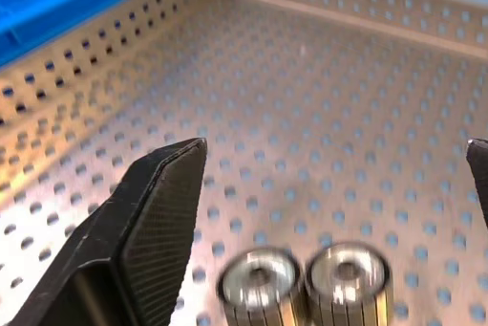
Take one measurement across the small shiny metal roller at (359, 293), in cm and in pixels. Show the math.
True size ~ 3.5 cm
Opposite edges: (307, 293), (392, 293)
Apparent size = 392 - 307 = 85 px
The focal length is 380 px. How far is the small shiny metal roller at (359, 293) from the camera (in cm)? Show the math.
Distance from the camera = focal length * true size / apparent size = 380 * 3.5 / 85 = 15.6 cm
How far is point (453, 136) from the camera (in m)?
0.233
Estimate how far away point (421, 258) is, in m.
0.180
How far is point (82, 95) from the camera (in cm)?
26.6
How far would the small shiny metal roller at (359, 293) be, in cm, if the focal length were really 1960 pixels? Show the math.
Distance from the camera = focal length * true size / apparent size = 1960 * 3.5 / 85 = 80.7 cm
